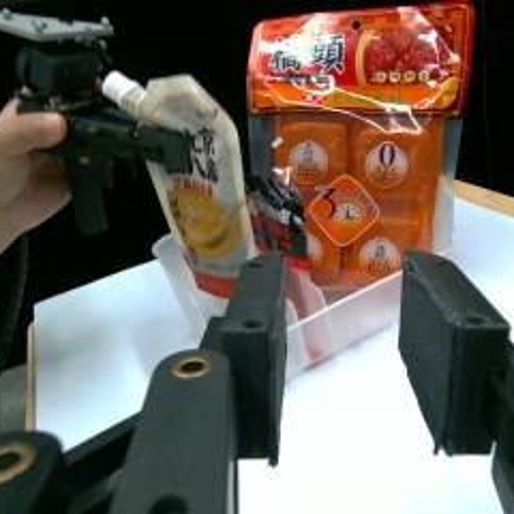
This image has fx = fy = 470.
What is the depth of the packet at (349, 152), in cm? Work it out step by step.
Physical size ≈ 17.8 cm
Opposite edges: (251, 152), (457, 152)
Apparent size = 457 − 251 = 206 px
Depth = focal length × physical size / apparent size = 470 × 17.8 / 206 = 40.6 cm
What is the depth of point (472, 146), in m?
1.57
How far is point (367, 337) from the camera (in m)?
0.39
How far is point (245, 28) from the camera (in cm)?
121.2
